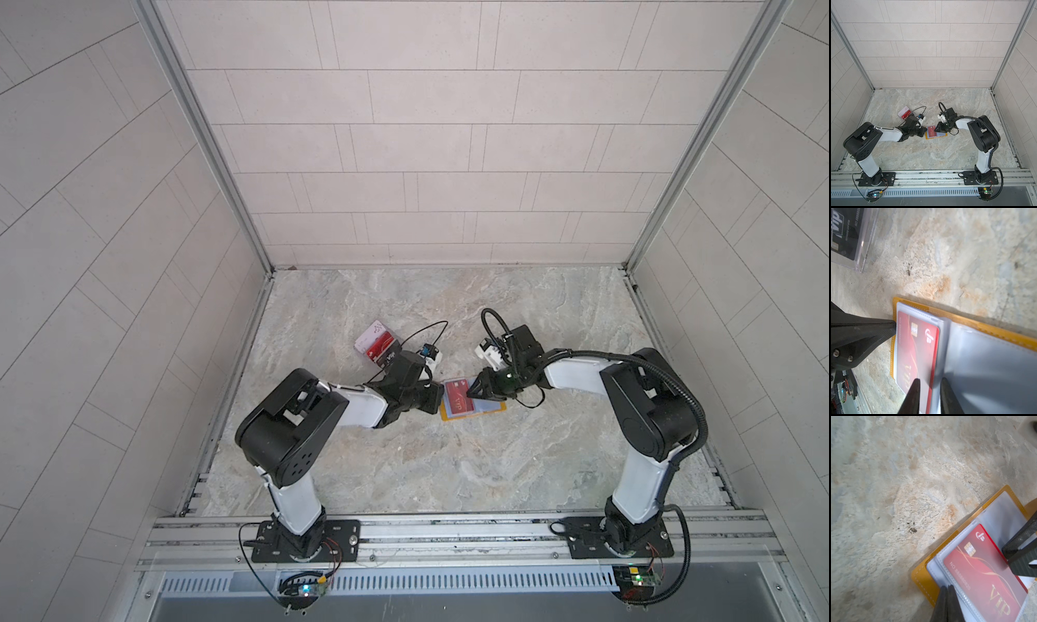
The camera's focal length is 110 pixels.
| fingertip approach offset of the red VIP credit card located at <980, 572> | 0.6 inches |
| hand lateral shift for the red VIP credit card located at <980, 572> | right by 1.3 inches |
